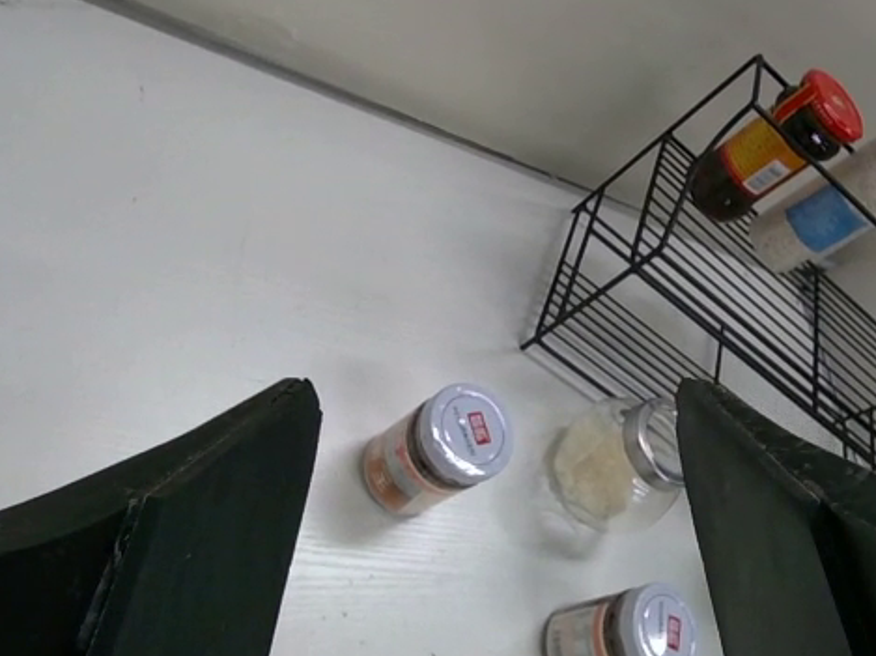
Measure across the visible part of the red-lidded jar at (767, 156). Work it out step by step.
Real span: about 14.4 cm
Endpoints: (701, 209), (848, 93)
Apparent span = sqrt((848 - 701)^2 + (209 - 93)^2) = 187 px
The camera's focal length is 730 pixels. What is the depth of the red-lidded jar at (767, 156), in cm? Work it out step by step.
Depth = focal length * real span / apparent span = 730 * 14.4 / 187 = 56.2 cm
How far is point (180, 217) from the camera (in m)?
0.495
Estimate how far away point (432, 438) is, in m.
0.424
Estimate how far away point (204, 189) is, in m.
0.516
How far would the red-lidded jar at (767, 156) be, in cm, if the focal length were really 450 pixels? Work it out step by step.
Depth = focal length * real span / apparent span = 450 * 14.4 / 187 = 34.7 cm
